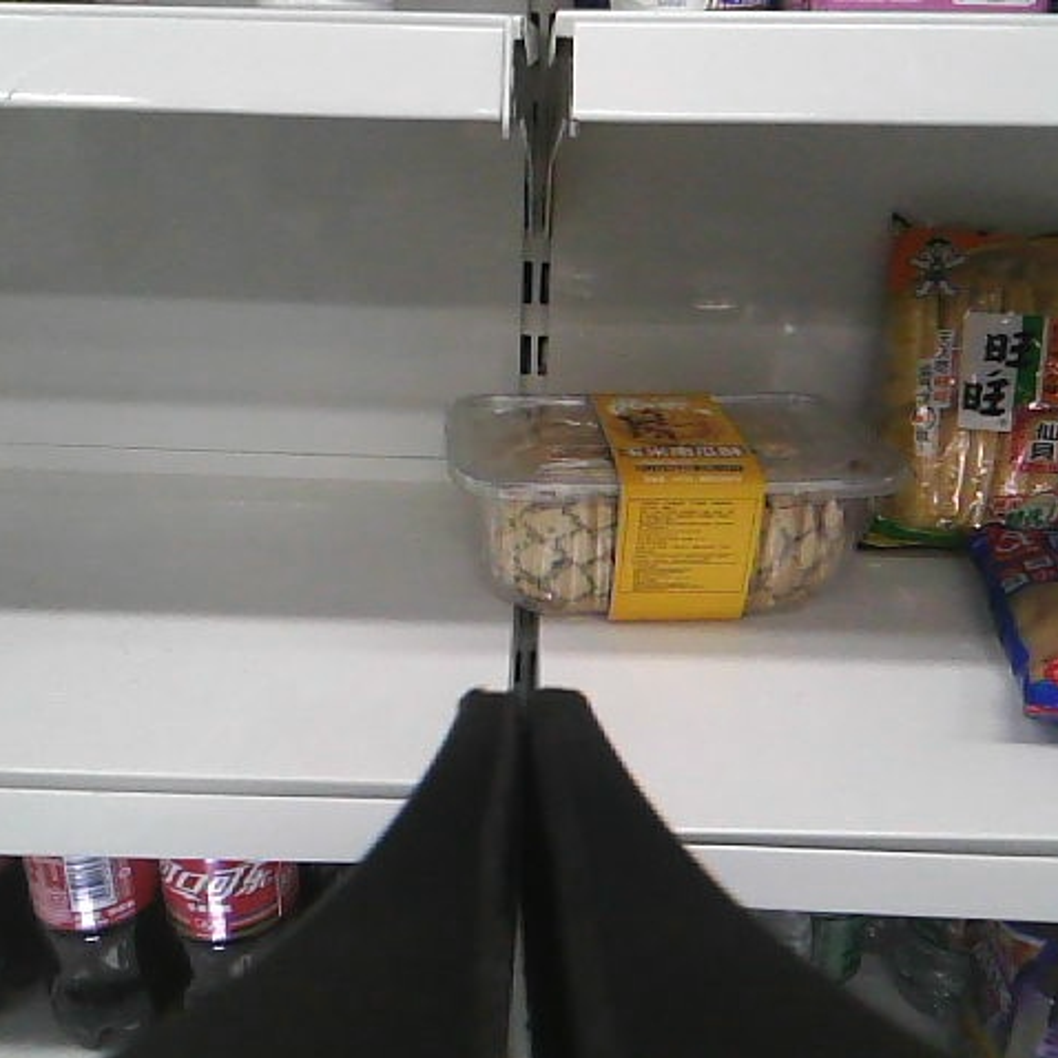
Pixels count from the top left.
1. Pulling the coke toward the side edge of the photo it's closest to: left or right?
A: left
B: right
A: left
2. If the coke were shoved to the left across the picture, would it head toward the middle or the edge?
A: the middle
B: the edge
B: the edge
